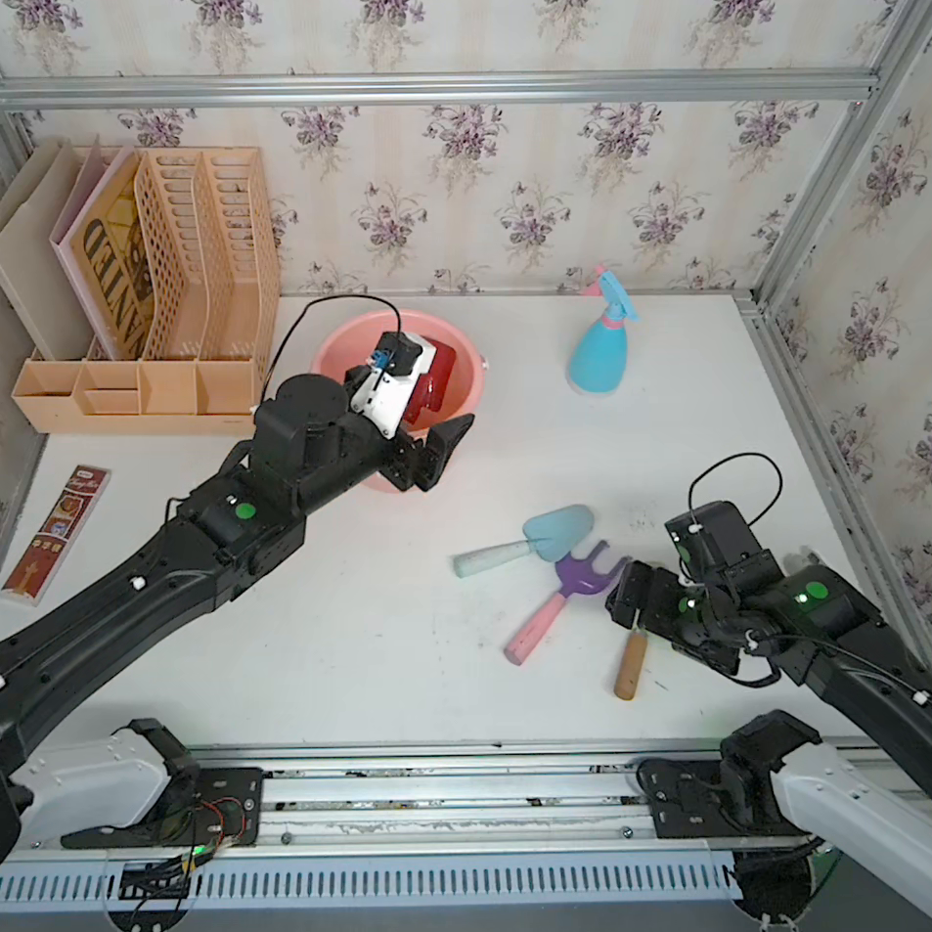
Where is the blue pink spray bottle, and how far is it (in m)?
(599, 366), 1.100 m
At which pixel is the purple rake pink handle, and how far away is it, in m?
(573, 575), 0.910 m
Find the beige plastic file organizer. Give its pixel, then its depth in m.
(215, 203), 1.106 m
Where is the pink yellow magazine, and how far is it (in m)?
(101, 239), 0.944 m
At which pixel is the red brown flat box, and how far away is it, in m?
(73, 504), 0.958 m
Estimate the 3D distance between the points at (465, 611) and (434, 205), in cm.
62.0
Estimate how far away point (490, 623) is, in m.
0.877
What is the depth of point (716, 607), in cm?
64.1
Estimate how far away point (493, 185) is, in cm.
112.6
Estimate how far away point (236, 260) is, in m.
1.207
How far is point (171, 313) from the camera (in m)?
1.155
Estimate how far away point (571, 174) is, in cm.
111.3
